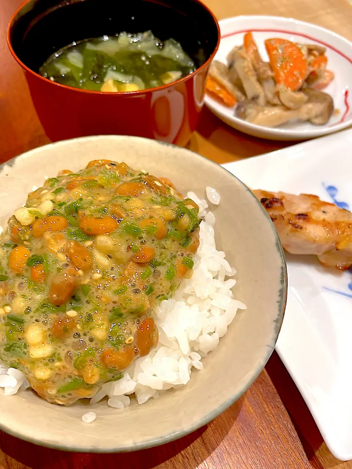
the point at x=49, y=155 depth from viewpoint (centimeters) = 24.2
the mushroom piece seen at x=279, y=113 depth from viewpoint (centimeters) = 31.9
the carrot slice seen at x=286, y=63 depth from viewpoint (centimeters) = 33.8
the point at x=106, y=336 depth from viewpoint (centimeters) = 20.3
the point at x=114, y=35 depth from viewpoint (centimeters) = 29.2
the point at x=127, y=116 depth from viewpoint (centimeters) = 25.2
